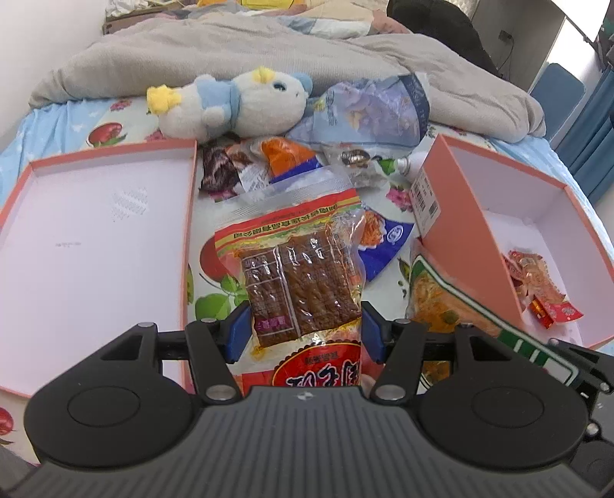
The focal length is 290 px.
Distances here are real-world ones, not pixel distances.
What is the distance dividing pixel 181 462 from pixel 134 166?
0.414 m

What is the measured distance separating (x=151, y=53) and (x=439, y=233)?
605 mm

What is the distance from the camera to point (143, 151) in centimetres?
35.1

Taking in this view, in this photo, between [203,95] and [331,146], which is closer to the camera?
[203,95]

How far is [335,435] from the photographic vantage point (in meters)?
0.046

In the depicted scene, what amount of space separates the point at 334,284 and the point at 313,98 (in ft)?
1.262

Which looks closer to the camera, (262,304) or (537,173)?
(262,304)

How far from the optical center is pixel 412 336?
90mm

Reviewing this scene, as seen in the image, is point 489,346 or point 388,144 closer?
point 489,346

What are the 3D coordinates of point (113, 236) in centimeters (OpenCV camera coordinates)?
(-22.7, -0.5, 28.3)

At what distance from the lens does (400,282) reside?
1.052ft

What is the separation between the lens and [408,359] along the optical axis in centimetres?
7.5

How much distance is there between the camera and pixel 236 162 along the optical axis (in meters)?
0.345

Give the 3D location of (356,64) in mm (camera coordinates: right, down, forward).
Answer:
(106, -374, 521)

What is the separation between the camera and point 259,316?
138 mm

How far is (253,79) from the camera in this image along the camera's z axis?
367 millimetres

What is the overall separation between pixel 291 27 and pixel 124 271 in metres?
0.876
